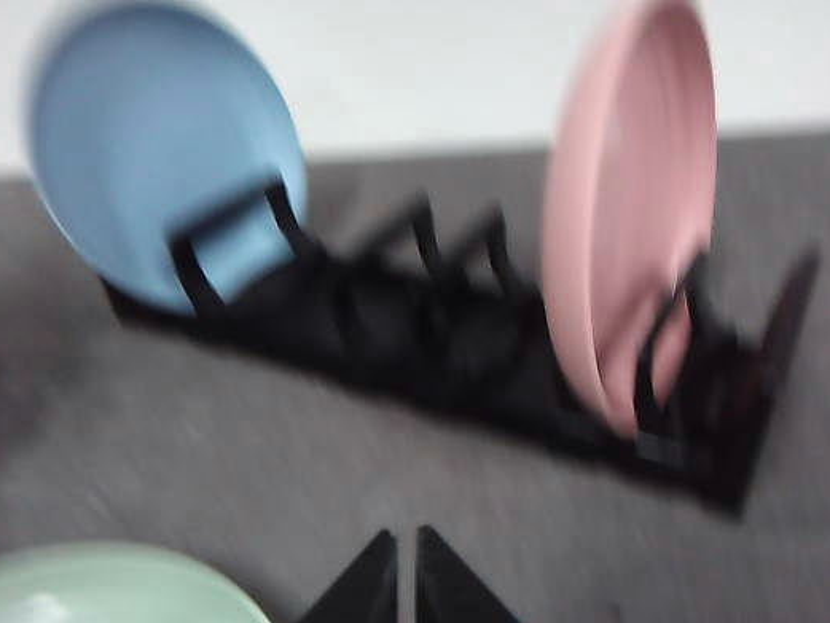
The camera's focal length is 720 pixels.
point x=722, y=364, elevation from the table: 1.8 centimeters
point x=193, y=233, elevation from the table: 6.5 centimeters
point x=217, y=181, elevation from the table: 6.9 centimeters
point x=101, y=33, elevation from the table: 16.6 centimeters
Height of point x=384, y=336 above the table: 1.9 centimeters
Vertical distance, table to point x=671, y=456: 1.8 centimeters
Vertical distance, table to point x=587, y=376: 7.6 centimeters
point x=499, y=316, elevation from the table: 2.3 centimeters
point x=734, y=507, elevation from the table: 0.0 centimeters
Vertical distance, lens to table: 25.4 centimeters
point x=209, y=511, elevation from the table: 0.0 centimeters
